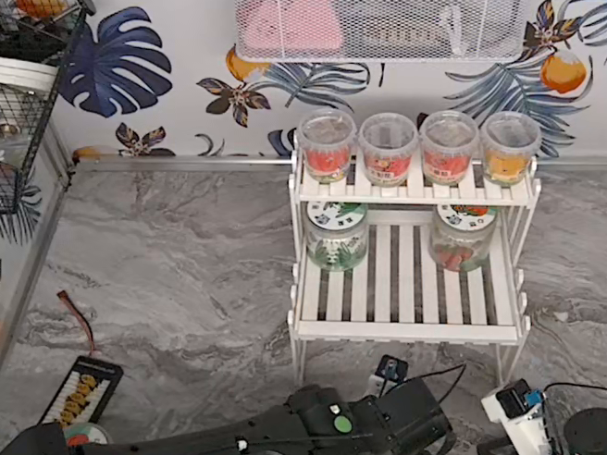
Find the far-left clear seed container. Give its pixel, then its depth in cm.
(326, 139), 79.5 cm
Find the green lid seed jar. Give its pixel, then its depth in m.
(337, 230), 0.872 m
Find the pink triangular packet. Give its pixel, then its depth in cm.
(298, 17), 88.7 cm
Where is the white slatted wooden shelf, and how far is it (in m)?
(398, 294), 0.913 m
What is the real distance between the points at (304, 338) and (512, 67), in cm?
58.3
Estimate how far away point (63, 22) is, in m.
0.94
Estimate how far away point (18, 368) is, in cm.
98.6
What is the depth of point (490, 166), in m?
0.82
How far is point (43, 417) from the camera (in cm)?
91.7
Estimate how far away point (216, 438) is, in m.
0.52
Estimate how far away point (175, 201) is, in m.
1.19
